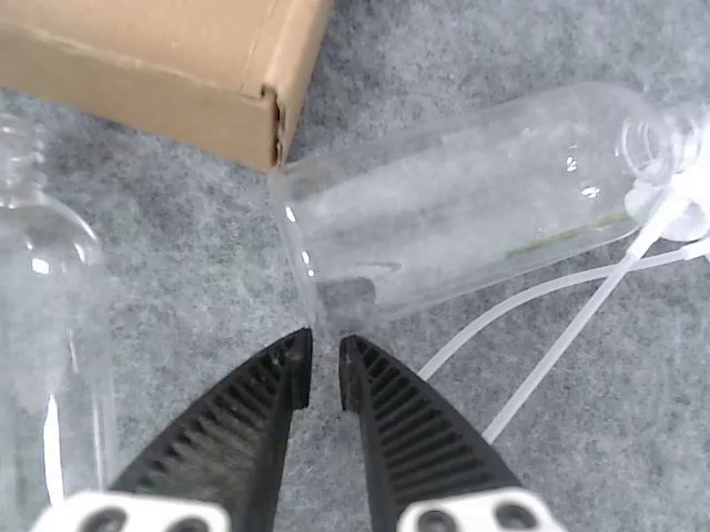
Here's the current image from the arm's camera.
1. Looking at this photo, is the spot at (641, 279) or the spot at (254, 124) farther from where the picture was taken?
That's the spot at (641, 279).
2. Find the depth of the spot at (78, 477). (in centimetres)
Approximately 12.6 centimeters.
3. Guess how far the spot at (201, 218) is from the lens. (in centimetres)
It's about 13.5 centimeters away.
4. Depth of the spot at (121, 500) from the viewer (centimetres)?
It's roughly 7.4 centimeters from the lens.
5. Need depth of the spot at (171, 210) from the camera. (in centimetres)
Its depth is about 13.4 centimeters.
